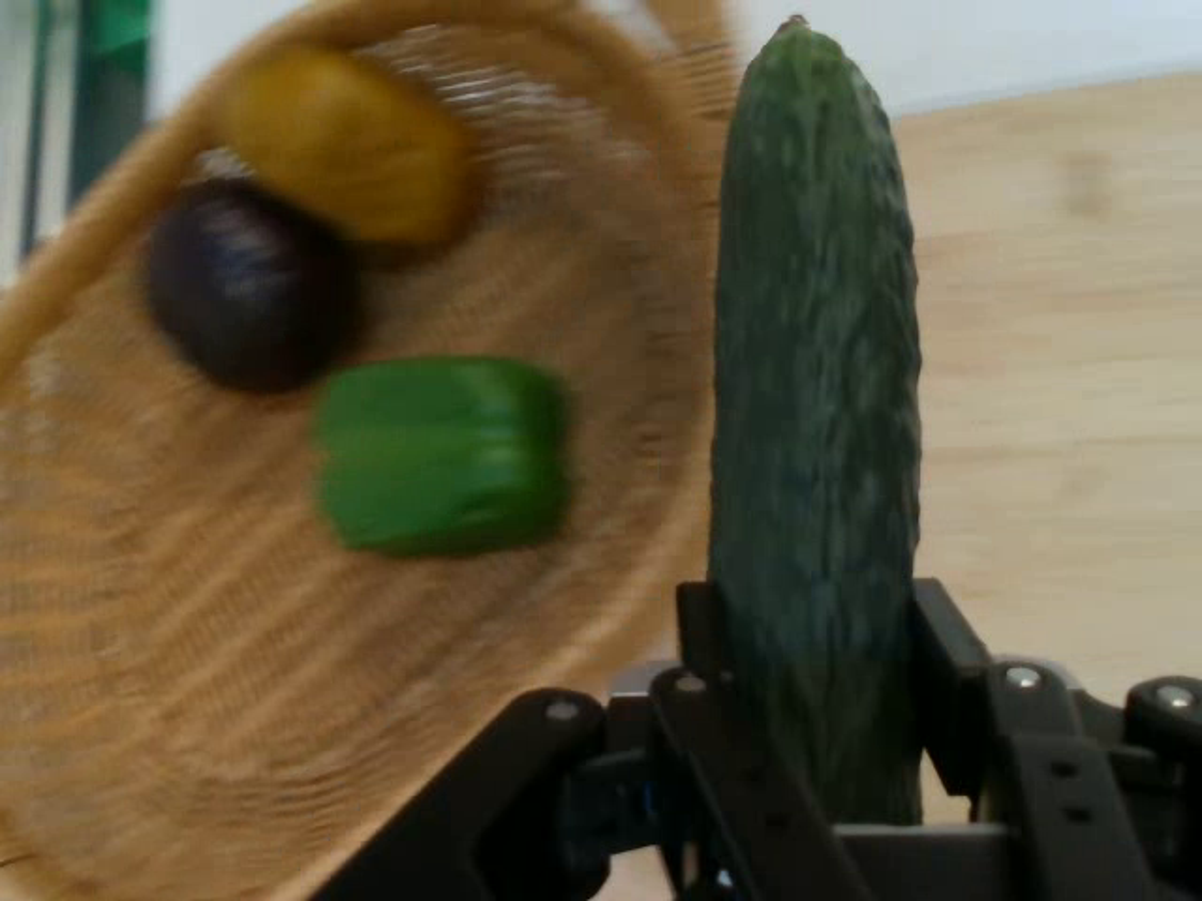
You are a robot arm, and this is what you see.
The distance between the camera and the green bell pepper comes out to 36.4 centimeters.
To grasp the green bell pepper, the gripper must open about 8.1 centimeters.
